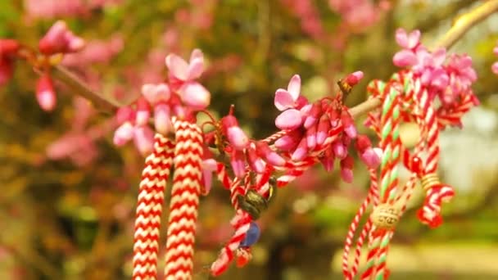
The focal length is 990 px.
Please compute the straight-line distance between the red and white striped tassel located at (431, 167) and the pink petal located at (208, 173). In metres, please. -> 0.09 meters
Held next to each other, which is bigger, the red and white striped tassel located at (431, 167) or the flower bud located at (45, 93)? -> The red and white striped tassel
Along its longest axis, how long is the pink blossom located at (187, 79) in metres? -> 0.02 meters
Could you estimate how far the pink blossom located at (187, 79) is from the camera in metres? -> 0.33 meters
